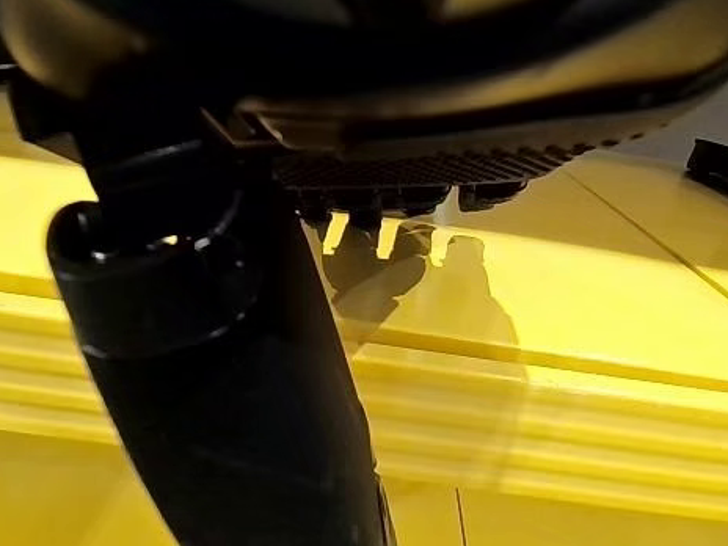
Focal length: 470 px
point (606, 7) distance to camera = 0.047 metres
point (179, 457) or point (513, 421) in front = Point (179, 457)
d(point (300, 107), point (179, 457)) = 0.048 metres
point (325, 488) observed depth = 0.069 metres
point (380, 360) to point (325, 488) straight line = 0.060 metres
